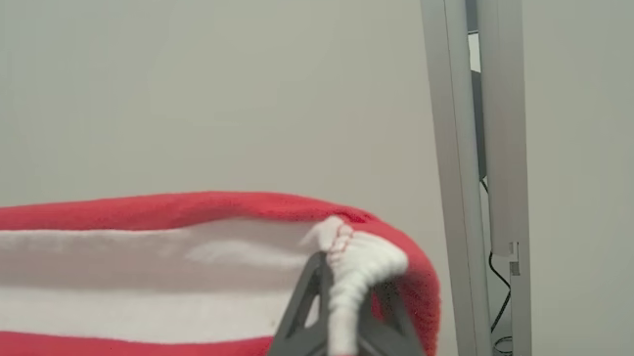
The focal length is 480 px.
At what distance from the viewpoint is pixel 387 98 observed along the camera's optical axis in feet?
1.379

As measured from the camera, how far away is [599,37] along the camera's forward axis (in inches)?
14.83

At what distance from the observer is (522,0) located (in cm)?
38.2

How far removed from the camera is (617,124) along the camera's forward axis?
0.381 meters

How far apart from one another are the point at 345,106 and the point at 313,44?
0.194 ft

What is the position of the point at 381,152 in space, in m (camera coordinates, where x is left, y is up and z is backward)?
(-0.057, 0.023, -0.432)

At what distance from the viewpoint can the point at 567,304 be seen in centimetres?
41.5

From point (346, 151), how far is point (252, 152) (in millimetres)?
92

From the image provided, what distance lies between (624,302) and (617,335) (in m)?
0.033

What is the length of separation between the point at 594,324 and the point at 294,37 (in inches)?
14.62

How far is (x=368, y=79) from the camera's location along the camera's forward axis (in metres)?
0.423

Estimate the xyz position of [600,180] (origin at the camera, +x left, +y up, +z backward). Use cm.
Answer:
(-23.4, -0.1, -38.8)

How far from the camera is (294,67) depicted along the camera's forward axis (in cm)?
43.8

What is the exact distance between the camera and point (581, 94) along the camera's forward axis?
38.3 cm

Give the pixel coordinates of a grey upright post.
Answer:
[471, 123]
